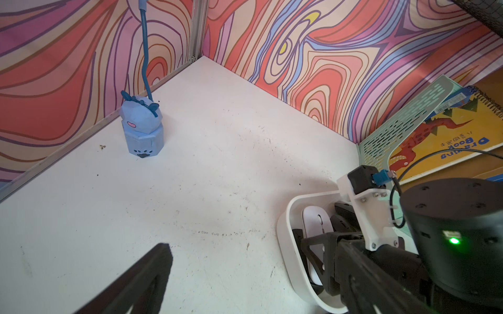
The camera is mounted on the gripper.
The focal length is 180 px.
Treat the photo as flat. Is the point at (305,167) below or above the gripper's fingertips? Above.
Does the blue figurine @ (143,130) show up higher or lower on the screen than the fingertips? Higher.
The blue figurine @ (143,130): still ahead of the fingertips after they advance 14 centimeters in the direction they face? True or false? True.
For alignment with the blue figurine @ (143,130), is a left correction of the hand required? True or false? True.
